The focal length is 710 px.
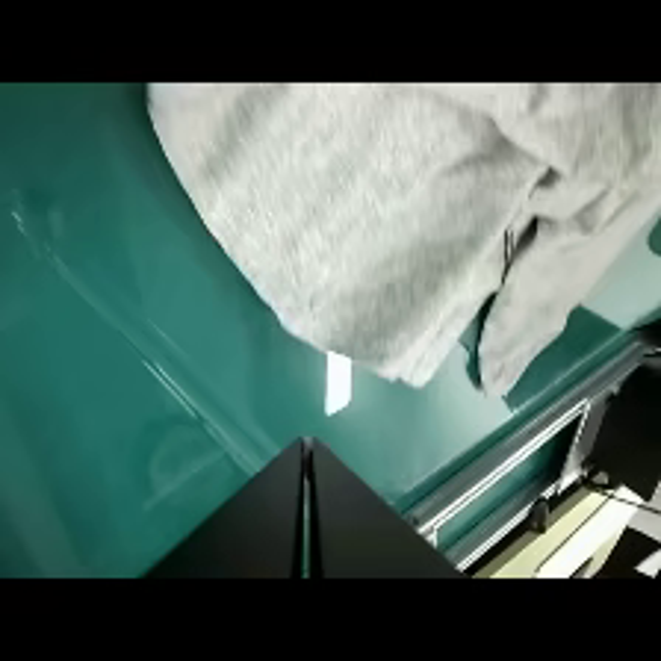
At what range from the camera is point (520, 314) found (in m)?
0.445

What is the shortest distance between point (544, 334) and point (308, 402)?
0.669 ft

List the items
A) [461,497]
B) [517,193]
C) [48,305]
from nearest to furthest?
[48,305]
[517,193]
[461,497]

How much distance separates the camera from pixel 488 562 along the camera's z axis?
73.0 cm

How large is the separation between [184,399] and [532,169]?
198 mm

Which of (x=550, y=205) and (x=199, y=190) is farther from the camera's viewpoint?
(x=550, y=205)

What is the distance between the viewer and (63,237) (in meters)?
0.233

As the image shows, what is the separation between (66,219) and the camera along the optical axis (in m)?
0.230

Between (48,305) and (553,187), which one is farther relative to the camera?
(553,187)

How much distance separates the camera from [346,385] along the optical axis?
1.283 feet

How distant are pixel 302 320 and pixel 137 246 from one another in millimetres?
88

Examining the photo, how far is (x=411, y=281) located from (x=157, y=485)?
0.154 m

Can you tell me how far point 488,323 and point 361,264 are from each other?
0.156m

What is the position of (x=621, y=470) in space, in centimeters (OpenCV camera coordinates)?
(32.0, 13.2, 72.4)

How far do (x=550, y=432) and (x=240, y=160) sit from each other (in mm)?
457

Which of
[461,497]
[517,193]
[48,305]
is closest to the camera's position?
[48,305]

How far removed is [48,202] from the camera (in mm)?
223

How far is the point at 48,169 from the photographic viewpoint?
0.217 m

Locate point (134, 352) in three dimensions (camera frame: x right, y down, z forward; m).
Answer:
(-0.069, 0.004, 0.281)

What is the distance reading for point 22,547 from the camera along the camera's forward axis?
30.4 cm

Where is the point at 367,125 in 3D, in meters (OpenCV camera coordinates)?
(0.023, -0.086, 0.280)

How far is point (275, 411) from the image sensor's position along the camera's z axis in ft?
1.193
